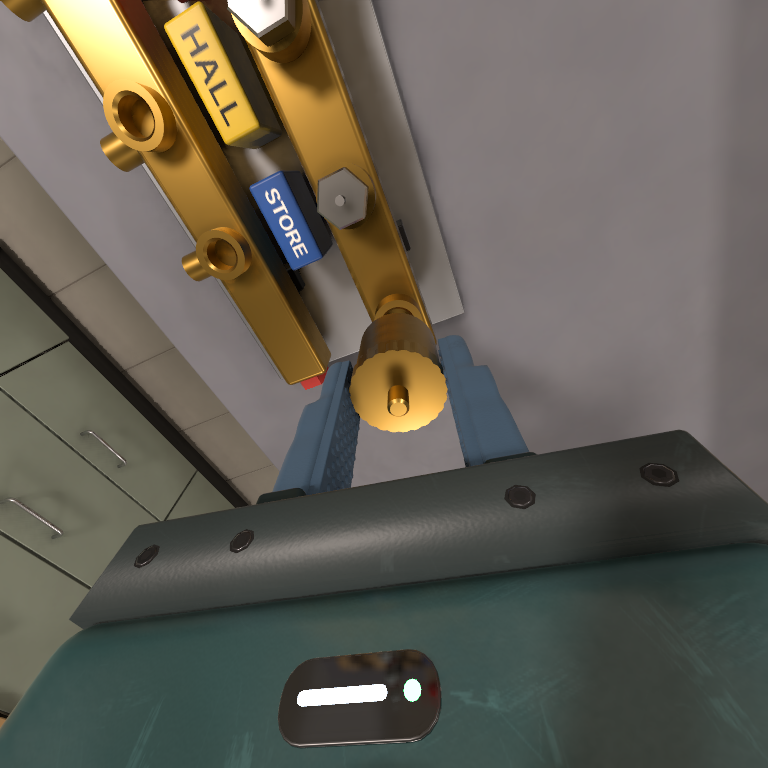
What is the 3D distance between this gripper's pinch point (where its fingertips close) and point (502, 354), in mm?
178

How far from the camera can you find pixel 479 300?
0.907ft

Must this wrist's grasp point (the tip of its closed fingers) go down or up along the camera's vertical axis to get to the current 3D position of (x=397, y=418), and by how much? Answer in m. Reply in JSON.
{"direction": "down", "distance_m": 0.021}

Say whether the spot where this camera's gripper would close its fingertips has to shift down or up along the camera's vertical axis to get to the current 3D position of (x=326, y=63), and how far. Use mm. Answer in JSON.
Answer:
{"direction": "up", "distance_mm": 133}

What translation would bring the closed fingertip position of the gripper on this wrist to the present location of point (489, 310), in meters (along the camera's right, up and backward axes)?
(0.079, 0.053, -0.128)

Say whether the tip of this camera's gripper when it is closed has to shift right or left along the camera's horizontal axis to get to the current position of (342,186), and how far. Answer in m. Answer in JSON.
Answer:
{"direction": "left", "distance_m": 0.024}

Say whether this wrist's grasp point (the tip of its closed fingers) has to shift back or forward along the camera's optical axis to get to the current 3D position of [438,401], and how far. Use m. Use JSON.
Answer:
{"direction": "back", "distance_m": 0.018}

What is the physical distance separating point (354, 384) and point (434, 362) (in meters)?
0.03

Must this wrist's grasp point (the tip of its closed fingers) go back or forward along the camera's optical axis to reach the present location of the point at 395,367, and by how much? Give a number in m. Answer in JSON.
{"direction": "back", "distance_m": 0.026}

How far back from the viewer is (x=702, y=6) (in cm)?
18.9

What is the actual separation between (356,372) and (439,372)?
3.1 cm

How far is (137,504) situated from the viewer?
3.564 ft

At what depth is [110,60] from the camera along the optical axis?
167mm

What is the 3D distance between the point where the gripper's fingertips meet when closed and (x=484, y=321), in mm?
160

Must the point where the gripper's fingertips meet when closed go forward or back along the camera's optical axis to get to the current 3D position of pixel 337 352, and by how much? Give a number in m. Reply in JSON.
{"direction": "forward", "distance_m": 0.143}

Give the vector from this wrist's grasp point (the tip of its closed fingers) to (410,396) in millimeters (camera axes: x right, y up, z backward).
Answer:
(4, -11, 19)

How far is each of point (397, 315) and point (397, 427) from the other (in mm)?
50

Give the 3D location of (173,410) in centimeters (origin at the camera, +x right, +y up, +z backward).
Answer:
(-81.5, -10.3, -134.1)

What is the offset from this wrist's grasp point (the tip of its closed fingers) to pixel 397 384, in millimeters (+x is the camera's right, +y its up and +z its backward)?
(-1, -7, 22)

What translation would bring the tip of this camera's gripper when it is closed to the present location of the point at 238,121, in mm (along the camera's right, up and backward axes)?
(-81, 128, -25)
